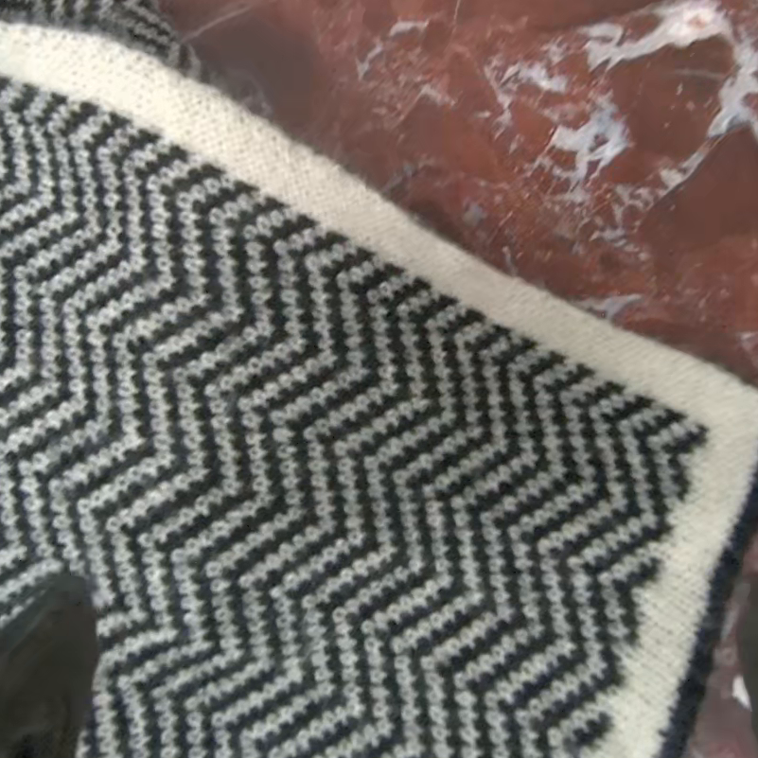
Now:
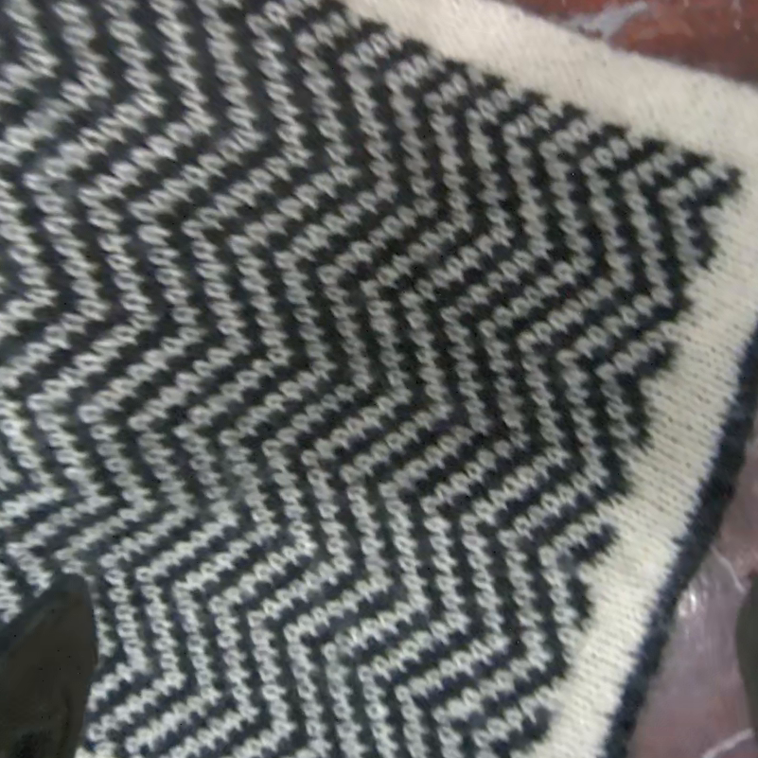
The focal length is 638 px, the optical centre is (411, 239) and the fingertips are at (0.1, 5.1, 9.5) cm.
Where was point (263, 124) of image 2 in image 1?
[369, 363]
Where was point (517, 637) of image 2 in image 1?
out of view
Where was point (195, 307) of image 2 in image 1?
[302, 492]
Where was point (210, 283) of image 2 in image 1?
[315, 475]
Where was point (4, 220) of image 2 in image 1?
[184, 416]
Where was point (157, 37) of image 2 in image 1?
[309, 301]
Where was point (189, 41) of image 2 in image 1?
[329, 304]
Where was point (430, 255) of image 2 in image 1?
[475, 469]
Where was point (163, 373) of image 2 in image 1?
[270, 542]
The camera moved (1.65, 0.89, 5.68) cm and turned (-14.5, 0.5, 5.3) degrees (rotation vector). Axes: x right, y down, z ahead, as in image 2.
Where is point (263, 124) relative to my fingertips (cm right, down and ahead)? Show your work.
Same point in image 1: (369, 363)
Lens distortion: small
With the camera's turn undone = (369, 363) rotated by (14.5, -0.5, -5.3) degrees = (368, 204)
Parallax in x = 368 - 263 = 105 px
Pixels from centre = 368 - 411 = -43 px
Depth = (focal length * move right - pixels from centre * move ahead) / parallax = (638 * 1.65 - (-43) * 5.68) / 105 = (1052.7 - (-244.24)) / 105 = 1296.94 / 105 = 12.4 cm
Right of the camera = (x - centre x) * depth / focal length = (263 - 411) * 12.4 / 638 = -2.9 cm
Down from the camera = (y - centre y) * depth / focal length = (124 - 239) * 12.4 / 638 = -2.2 cm
Offset = (right, down, depth) - fingertips = (-2.9, -2.2, 12.4) - (0.1, 5.1, 9.5) = (-3.0, -7.3, 2.9) cm
Is that point where the fingertips would close? no
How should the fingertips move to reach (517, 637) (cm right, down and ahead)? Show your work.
Same point in image 1: out of view, so can't triangulate
Depth by eye ≈ 14.6 cm
Right of the camera ≈ 2.4 cm
Down from the camera ≈ 8.5 cm
Offset = (right, down, depth) - fingertips = (2.4, 8.5, 14.6) - (0.1, 5.1, 9.5) = (2.3, 3.4, 5.1) cm
Is that point where the fingertips would close? no
